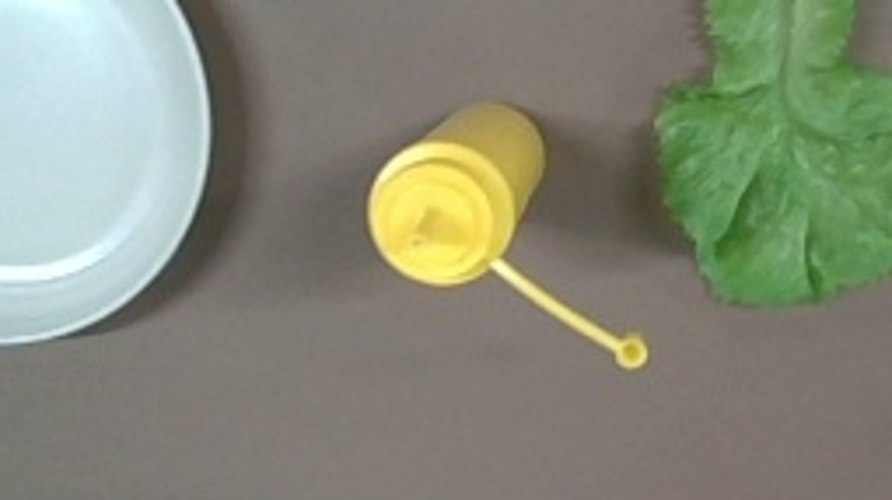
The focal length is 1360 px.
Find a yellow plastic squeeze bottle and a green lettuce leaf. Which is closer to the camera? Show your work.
Yellow plastic squeeze bottle: pixel (449, 201), depth ≈ 42.8 cm
Green lettuce leaf: pixel (799, 159), depth ≈ 56.4 cm
Depths: 42.8 < 56.4
Answer: yellow plastic squeeze bottle
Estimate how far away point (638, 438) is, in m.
0.61
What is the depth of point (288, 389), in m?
0.60
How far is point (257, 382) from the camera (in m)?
0.60
